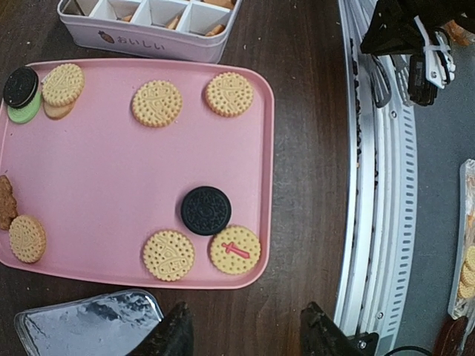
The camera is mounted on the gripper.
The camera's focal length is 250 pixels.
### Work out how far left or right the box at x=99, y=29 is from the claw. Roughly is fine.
About 6 in to the left.

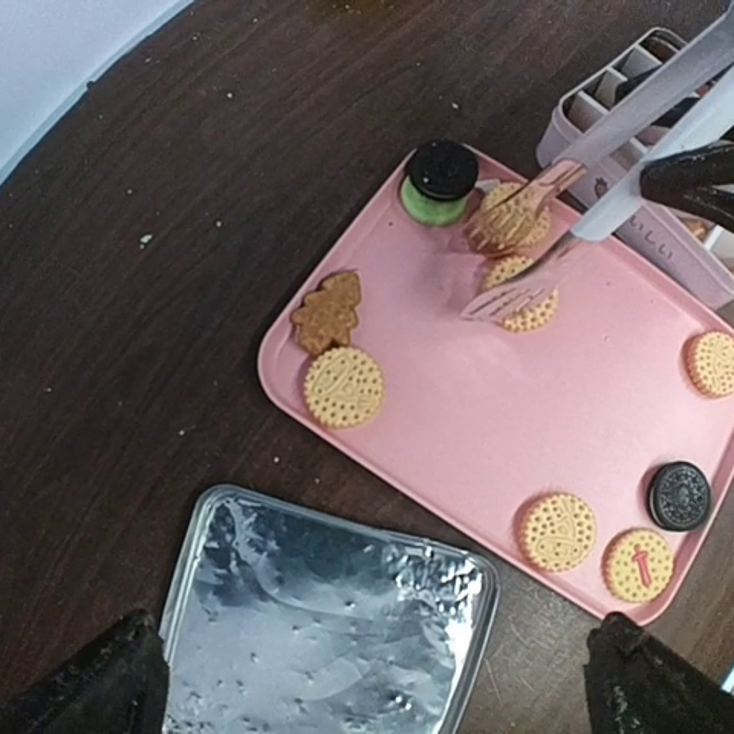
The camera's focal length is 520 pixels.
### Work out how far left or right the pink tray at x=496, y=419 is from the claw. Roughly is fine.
About 3 in to the right.

